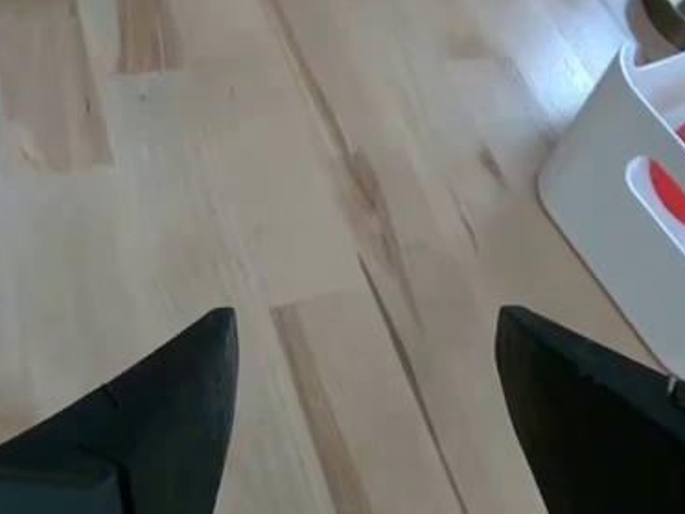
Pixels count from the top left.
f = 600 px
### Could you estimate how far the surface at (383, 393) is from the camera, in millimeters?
233 mm

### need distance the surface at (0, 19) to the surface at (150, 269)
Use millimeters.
148 mm

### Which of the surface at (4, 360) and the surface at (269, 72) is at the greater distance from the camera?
the surface at (269, 72)

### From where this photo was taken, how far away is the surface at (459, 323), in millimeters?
254 mm

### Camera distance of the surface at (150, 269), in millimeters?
233 mm

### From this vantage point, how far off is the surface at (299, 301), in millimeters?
242 mm

